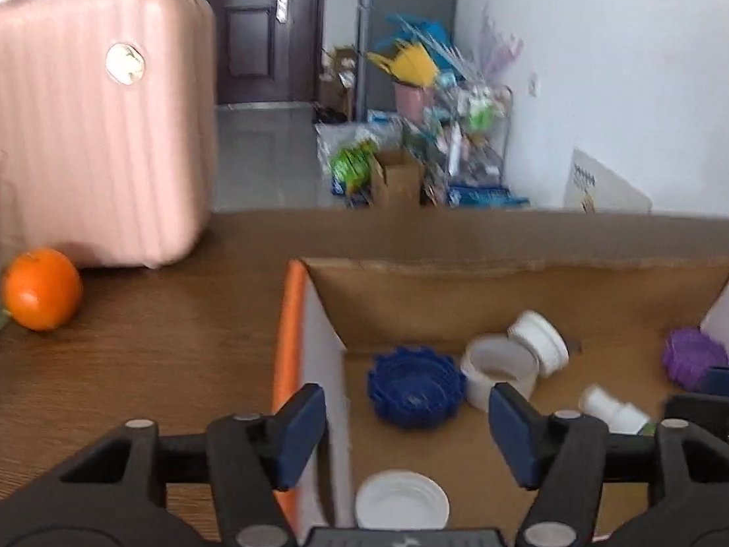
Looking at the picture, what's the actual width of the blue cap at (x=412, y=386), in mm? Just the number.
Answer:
53
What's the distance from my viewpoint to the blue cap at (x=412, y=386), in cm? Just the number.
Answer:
26.2
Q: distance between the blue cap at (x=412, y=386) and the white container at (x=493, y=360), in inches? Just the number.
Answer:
2.1
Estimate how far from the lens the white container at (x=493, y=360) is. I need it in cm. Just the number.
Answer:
28.5
